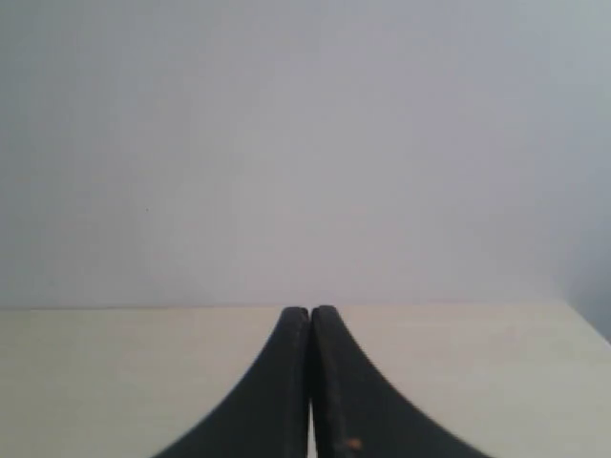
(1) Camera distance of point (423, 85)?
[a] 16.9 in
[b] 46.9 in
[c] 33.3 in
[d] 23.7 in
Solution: [d] 23.7 in
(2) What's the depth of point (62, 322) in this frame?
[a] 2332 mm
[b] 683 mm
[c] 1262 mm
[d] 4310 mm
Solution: [b] 683 mm
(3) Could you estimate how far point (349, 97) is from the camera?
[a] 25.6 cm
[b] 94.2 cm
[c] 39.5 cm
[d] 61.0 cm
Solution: [d] 61.0 cm
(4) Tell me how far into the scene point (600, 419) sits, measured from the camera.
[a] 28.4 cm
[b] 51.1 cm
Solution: [b] 51.1 cm
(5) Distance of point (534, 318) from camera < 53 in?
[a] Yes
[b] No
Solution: [a] Yes
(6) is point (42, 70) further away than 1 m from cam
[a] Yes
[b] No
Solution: [b] No
